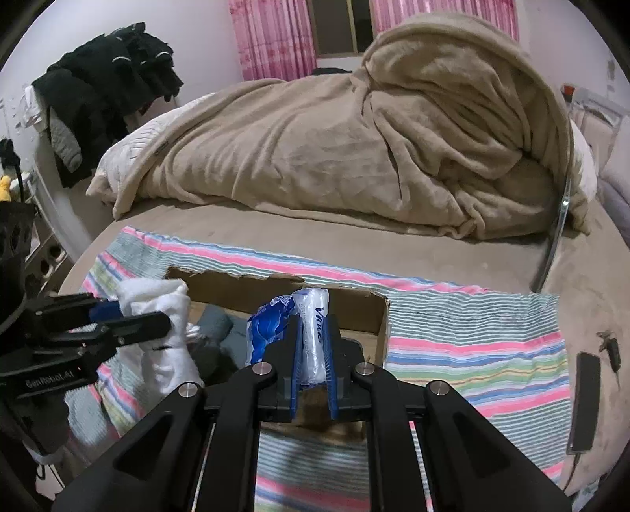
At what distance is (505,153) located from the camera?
10.57 inches

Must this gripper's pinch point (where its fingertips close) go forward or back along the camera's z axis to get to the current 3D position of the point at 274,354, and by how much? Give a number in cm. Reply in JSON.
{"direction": "back", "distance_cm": 4.0}

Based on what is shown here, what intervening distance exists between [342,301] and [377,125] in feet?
1.048

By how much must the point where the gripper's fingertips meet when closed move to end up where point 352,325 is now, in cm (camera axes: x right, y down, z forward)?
(4.0, 3.2, 10.6)

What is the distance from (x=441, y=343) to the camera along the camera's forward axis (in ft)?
0.736

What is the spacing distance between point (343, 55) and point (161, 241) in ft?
8.904

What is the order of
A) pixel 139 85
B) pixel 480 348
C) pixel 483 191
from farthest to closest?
1. pixel 139 85
2. pixel 483 191
3. pixel 480 348

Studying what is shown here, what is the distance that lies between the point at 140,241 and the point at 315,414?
0.430 meters

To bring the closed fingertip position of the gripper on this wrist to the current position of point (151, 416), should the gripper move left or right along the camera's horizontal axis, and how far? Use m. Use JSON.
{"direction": "left", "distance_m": 0.050}

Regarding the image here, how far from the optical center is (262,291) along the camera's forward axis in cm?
23.8

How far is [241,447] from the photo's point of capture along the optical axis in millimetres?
45

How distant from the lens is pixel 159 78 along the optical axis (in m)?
1.055

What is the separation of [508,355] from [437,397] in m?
0.237

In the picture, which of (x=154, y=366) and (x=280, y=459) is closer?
(x=154, y=366)

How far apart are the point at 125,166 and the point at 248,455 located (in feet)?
2.446

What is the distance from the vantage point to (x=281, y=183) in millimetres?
428

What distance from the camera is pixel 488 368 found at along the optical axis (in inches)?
7.51

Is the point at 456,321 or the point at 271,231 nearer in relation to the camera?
the point at 456,321

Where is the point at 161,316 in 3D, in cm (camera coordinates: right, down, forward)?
(-9.9, 3.8, 13.5)

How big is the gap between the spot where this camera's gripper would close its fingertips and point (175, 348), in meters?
0.100

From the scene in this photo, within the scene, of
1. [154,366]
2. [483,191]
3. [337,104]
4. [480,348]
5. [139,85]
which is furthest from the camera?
[139,85]

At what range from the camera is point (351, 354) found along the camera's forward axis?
0.091m

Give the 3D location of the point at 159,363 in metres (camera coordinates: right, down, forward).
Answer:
(-0.106, 0.073, 0.133)

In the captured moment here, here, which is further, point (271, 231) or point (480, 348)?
point (271, 231)

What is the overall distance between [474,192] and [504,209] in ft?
0.220

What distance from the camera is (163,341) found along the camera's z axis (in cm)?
13.9

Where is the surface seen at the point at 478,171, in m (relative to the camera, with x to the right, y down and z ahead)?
(0.268, -0.139, 0.306)
